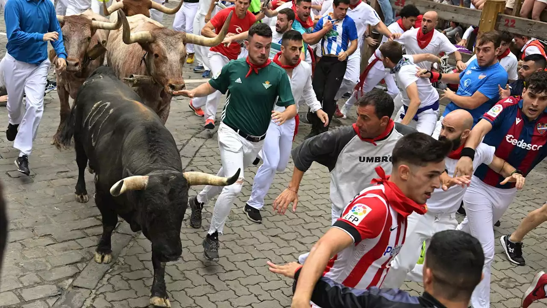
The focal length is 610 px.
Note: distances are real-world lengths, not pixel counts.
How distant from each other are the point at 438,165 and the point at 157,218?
8.62ft

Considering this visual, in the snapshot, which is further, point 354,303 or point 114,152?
point 114,152

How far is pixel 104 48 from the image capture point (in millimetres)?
8633

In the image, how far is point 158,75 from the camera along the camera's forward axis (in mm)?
8211

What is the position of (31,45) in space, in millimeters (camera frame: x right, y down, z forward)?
(-3129, -1406, 7844)

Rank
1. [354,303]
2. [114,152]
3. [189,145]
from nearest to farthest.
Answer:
[354,303] < [114,152] < [189,145]

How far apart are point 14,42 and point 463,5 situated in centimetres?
1035

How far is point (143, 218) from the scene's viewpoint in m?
5.50

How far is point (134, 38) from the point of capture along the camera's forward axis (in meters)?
7.99

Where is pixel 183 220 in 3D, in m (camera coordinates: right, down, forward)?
(-1.11, 0.83, 7.50)

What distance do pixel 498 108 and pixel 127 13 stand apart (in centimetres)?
660

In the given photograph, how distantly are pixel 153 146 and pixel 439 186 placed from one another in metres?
3.03

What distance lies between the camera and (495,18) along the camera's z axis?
38.7 ft

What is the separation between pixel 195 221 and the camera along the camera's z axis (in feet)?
24.0

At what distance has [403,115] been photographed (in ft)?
30.0

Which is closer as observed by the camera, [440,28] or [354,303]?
[354,303]

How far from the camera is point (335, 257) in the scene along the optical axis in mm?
4020

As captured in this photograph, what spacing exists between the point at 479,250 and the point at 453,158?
3.38 m

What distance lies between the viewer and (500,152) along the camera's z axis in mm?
6504

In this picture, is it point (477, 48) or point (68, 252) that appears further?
point (477, 48)

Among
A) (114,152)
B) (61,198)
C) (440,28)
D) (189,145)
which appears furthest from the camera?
(440,28)

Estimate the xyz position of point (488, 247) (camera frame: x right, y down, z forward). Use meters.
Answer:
(2.18, 0.95, 6.15)

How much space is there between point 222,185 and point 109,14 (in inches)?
233
